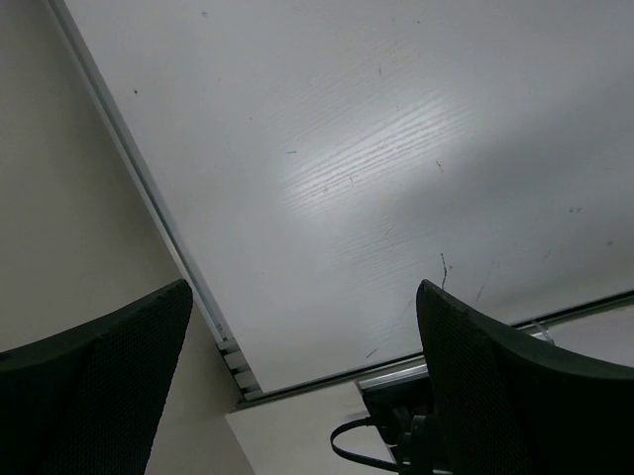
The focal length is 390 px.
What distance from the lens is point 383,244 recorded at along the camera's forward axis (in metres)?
0.396

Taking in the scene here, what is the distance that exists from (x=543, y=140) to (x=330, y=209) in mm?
202

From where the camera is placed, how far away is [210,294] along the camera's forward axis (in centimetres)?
50.1

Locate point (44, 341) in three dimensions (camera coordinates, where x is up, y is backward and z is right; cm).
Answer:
(-2.3, -8.8, -6.2)

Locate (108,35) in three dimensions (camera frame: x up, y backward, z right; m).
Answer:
(0.238, -0.443, -0.240)

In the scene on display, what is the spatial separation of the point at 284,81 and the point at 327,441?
1.353ft

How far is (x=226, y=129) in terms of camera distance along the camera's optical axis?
1.387ft

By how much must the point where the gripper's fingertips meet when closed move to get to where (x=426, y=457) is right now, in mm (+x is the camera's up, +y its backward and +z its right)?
(-140, -130, 85)

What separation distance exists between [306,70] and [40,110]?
0.312 meters

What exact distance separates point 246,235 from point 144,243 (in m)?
0.149

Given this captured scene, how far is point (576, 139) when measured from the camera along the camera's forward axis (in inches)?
12.66

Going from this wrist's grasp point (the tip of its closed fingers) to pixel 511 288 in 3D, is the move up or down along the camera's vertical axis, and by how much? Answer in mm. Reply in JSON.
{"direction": "down", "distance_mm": 28}

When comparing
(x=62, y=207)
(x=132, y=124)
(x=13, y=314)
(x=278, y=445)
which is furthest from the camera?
(x=278, y=445)

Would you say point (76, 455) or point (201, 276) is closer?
point (76, 455)

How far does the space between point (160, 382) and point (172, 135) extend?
384mm

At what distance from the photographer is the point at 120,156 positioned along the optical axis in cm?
50.6

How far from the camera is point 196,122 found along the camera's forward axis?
43.2 centimetres

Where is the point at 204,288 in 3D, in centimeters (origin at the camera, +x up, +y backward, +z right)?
(-6.1, -50.1, -14.5)

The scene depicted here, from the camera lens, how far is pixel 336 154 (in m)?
0.391

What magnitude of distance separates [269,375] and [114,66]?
16.26 inches

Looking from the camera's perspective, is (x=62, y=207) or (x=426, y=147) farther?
(x=62, y=207)

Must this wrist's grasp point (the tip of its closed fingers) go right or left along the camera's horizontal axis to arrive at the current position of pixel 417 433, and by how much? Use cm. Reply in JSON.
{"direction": "right", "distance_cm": 8.3}

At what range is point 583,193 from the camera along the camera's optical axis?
12.95 inches

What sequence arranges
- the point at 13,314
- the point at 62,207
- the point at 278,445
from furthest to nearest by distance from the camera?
1. the point at 278,445
2. the point at 62,207
3. the point at 13,314

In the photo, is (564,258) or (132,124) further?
(132,124)

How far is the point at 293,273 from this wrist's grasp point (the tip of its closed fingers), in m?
0.290

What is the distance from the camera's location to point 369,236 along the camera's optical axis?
399mm
